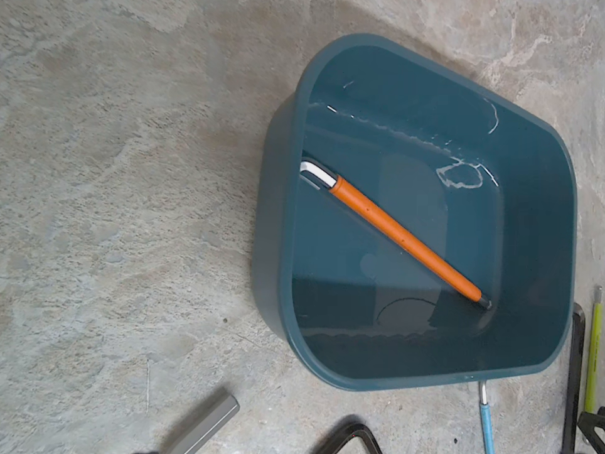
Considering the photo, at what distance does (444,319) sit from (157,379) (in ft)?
0.650

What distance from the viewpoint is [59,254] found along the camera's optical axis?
20.0cm

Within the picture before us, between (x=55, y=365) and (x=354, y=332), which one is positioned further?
(x=354, y=332)

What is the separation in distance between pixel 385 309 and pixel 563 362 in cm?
25.0

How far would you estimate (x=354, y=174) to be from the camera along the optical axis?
0.269 metres

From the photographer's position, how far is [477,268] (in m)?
0.325

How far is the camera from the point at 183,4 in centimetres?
22.7

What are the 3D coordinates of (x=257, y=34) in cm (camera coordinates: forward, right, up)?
(24.5, -2.4, 10.2)

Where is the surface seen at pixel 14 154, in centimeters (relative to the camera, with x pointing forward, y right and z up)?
(19.4, -11.7, 2.8)

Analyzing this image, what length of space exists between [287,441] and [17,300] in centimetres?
15.1

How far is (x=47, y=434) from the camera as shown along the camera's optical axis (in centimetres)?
19.6

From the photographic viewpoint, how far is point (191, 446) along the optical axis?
21.3cm

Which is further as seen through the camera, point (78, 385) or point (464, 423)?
point (464, 423)

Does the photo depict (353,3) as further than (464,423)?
No

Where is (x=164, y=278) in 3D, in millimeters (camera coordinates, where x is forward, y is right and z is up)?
(220, -66, -24)

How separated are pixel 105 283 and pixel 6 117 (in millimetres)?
75

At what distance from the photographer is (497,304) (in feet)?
1.085

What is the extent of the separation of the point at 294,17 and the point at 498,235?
0.229 metres

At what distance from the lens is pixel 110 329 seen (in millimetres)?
208

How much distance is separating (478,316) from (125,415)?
0.251 meters

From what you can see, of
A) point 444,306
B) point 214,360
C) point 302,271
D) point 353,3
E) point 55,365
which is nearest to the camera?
point 55,365

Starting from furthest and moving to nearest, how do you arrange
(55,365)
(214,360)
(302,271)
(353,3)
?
(353,3), (302,271), (214,360), (55,365)

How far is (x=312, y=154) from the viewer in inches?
9.82
